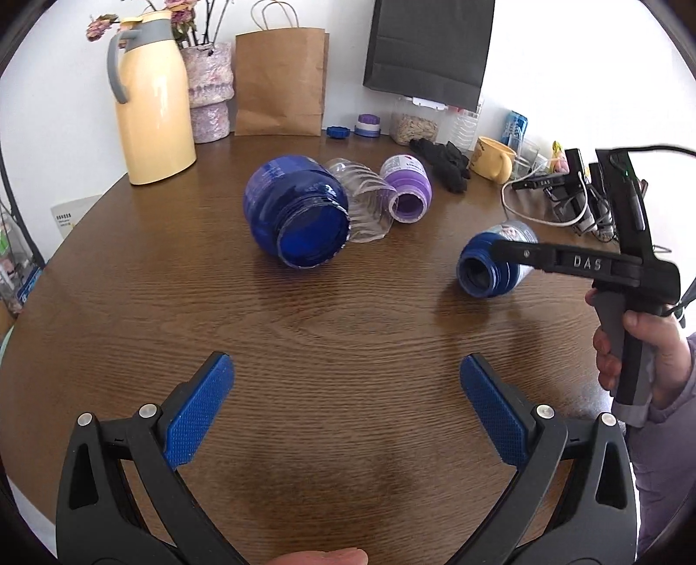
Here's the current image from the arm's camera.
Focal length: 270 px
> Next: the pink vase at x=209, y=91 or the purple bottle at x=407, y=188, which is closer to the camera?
The purple bottle.
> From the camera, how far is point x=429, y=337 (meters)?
0.205 meters.
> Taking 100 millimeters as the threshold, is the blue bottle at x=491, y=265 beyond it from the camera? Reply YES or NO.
YES.
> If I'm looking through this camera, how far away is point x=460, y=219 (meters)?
0.344 meters.
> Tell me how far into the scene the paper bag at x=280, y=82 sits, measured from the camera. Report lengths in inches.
18.0 inches.
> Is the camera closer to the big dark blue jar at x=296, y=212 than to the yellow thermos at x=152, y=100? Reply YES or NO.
YES.
